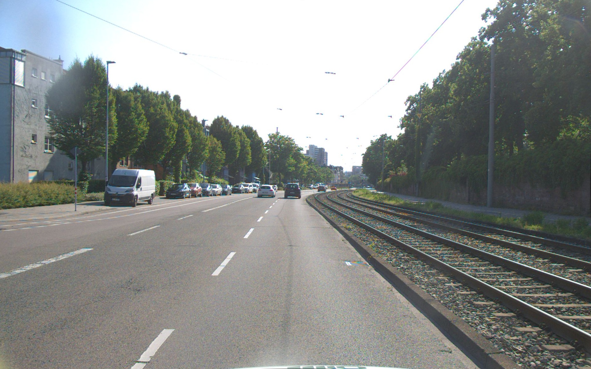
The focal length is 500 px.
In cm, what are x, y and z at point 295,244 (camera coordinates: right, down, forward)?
(-12, 159, 1312)

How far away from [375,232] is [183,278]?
10.0 metres

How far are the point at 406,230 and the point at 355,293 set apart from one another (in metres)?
11.6

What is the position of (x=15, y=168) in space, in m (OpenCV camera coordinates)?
(-22.13, -0.92, 38.59)

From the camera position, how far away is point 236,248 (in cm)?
1207

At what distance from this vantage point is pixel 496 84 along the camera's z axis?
3153 centimetres

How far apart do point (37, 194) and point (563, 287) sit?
2840 cm

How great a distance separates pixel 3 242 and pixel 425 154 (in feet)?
212

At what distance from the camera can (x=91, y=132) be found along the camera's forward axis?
3846cm

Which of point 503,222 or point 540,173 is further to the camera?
point 540,173

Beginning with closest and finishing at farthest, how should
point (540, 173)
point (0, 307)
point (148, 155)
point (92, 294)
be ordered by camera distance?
point (0, 307) → point (92, 294) → point (540, 173) → point (148, 155)

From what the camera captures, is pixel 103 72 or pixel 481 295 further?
pixel 103 72

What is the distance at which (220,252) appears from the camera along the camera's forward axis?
11.2 meters

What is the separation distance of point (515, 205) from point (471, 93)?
1294 centimetres

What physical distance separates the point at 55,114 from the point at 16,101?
184 inches

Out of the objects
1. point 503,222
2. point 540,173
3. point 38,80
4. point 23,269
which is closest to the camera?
point 23,269

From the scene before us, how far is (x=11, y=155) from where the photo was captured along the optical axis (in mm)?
38221

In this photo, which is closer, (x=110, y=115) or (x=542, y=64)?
(x=542, y=64)

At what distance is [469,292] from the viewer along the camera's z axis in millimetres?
7591

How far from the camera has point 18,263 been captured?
9.63 m

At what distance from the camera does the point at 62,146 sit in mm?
37259

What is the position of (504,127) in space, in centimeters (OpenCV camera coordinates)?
(1507, -383, 3670)

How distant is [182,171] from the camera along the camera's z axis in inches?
3005
